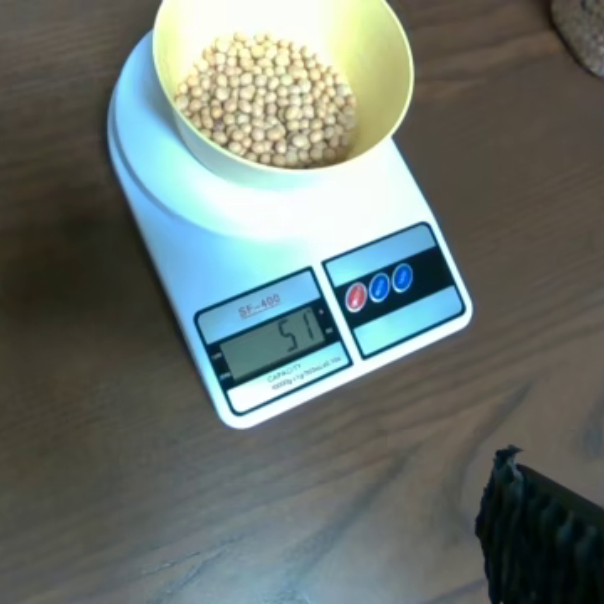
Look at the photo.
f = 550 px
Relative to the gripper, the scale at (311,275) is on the right.
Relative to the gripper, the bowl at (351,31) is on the right.
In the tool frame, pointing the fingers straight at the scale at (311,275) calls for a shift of 0.04 meters right and 0.04 meters down.
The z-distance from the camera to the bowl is 0.27 meters.
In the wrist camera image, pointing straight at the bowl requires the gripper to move up.
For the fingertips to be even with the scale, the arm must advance 0.19 meters.
